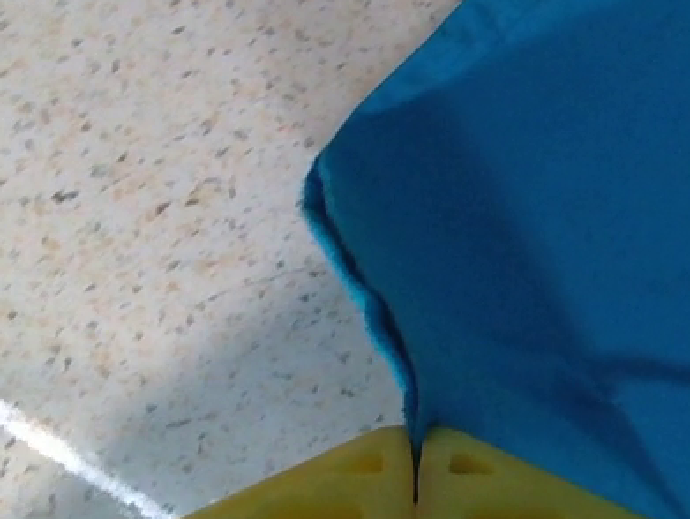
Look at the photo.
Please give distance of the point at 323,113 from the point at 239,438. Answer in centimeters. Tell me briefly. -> The straight-line distance between the point at 323,113 and the point at 239,438 is 10.8 cm.
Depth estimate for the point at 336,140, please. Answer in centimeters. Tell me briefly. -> The range from the camera to the point at 336,140 is 21.6 cm.
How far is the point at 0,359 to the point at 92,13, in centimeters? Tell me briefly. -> The real-world distance between the point at 0,359 and the point at 92,13 is approximately 10.0 cm.
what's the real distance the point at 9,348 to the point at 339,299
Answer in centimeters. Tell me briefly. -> The 3D distance between the point at 9,348 and the point at 339,299 comes to 9.7 cm.
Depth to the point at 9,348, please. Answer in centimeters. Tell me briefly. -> The point at 9,348 lies at roughly 20.3 cm from the camera.
